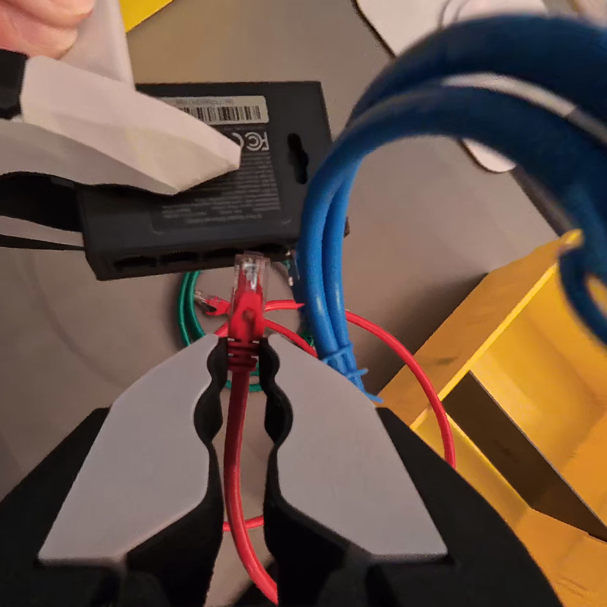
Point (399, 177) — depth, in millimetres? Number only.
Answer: 404
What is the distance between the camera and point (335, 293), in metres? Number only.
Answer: 0.125
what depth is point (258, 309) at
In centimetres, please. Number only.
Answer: 13.3
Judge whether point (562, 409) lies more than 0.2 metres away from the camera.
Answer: Yes.
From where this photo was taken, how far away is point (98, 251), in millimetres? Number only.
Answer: 111
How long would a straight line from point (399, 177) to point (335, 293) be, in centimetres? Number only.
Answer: 30.8
